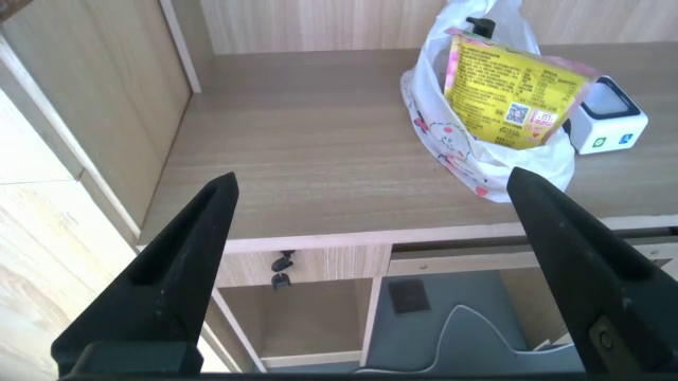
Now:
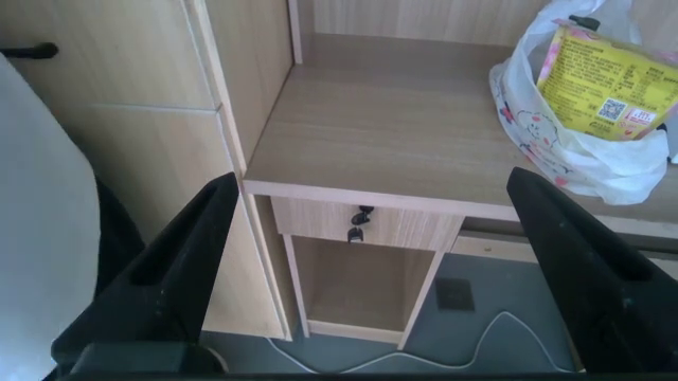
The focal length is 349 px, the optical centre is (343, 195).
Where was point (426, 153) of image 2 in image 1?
[343, 180]
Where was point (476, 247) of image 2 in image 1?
[412, 266]
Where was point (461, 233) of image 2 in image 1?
[394, 257]
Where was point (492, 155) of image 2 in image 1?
[411, 171]
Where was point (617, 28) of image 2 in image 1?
[512, 25]
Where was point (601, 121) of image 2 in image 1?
[509, 125]
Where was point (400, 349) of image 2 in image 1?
[363, 366]
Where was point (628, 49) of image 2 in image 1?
[522, 54]
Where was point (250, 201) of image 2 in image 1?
hidden
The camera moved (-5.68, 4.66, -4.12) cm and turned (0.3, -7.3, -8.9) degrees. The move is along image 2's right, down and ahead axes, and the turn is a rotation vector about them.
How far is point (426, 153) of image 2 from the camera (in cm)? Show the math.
In image 1: (343, 180)
Lens distortion: small
With the camera's turn undone = (343, 180) rotated by (-0.3, 7.3, 8.9) degrees = (390, 185)
Disparity in x = 390 - 426 = -36 px
Pixels from centre = 390 - 343 = 47 px
Depth = (focal length * move right - pixels from centre * move ahead) / disparity = (349 * (-5.68) - 47 * (-4.12)) / (-36) = (-1982.32 - (-193.64)) / (-36) = -1788.68 / (-36) = 49.7 cm
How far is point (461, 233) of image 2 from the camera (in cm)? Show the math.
In image 1: (394, 257)
Lens distortion: small
With the camera's turn undone = (394, 257) rotated by (-0.3, 7.3, 8.9) degrees = (430, 271)
Disparity in y = 271 - 233 = 38 px
Pixels from centre = 271 - 195 = 76 px
Depth = (focal length * move down - pixels from centre * move ahead) / disparity = (349 * 4.66 - 76 * (-4.12)) / 38 = (1626.34 - (-313.12)) / 38 = 1939.46 / 38 = 51.0 cm
